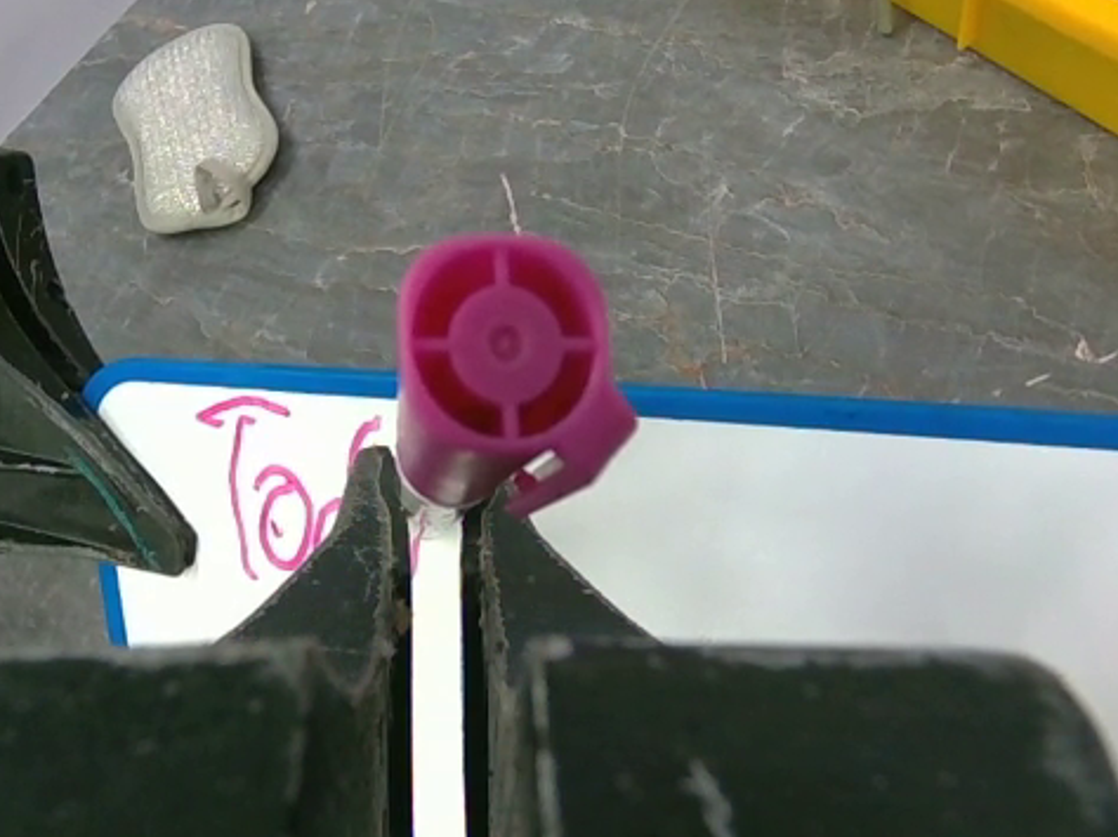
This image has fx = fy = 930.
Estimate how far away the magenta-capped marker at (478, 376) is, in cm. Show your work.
Actual span ~ 1.4 cm
Edge pixels: (399, 376), (612, 376)
Apparent span = 612 - 399 = 213 px
Distance = focal length * actual span / apparent span = 930 * 1.4 / 213 = 6.1 cm
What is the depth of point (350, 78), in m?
0.503
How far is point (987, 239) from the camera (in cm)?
33.3
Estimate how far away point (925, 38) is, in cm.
37.9
